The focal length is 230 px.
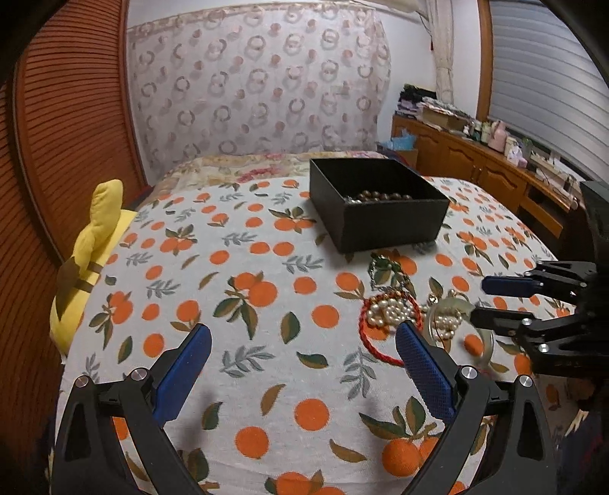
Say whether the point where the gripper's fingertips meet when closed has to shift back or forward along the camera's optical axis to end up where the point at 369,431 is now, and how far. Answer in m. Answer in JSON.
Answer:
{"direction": "back", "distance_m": 0.021}

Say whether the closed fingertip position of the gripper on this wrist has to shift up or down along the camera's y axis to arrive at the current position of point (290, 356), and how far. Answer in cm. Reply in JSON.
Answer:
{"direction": "down", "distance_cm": 3.1}

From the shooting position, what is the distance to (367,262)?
22.3 cm

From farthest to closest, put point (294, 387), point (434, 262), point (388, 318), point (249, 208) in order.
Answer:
1. point (249, 208)
2. point (434, 262)
3. point (388, 318)
4. point (294, 387)

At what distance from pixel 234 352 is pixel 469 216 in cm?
37.3

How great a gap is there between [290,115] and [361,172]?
6.174ft

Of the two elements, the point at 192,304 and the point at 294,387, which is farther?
the point at 192,304

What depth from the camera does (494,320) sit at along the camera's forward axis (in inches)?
4.89

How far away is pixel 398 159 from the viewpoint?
1330 mm

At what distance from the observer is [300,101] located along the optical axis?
1711 mm

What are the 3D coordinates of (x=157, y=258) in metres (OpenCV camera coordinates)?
(-0.164, -0.001, 0.224)

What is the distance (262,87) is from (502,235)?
2.024 m

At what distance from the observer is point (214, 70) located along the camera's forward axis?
135.0cm

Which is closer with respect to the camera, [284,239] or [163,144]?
[284,239]

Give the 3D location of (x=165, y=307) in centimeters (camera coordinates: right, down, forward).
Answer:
(-12.2, 4.2, 17.6)

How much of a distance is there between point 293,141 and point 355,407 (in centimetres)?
217.3

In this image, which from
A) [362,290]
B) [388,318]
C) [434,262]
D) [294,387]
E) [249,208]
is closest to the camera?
[294,387]

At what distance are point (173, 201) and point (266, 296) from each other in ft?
0.834

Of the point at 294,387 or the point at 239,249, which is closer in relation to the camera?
the point at 294,387

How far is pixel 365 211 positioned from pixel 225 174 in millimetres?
1113

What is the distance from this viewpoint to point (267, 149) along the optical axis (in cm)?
195.1

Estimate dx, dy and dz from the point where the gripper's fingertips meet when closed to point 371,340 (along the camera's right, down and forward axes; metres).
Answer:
(0.049, 0.025, 0.029)

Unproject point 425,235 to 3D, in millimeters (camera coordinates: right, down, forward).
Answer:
(137, -27, 239)

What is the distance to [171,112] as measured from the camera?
4.841 ft

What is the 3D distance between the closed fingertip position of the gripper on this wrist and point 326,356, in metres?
0.041

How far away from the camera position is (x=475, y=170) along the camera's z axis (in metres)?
1.175

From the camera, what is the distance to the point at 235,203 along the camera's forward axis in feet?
1.014
